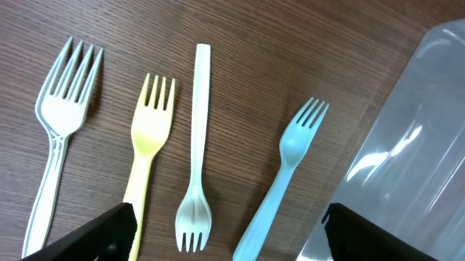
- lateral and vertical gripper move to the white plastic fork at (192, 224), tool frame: 3.0 cm left; 7.2 cm down
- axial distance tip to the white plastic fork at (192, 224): 6.0 cm
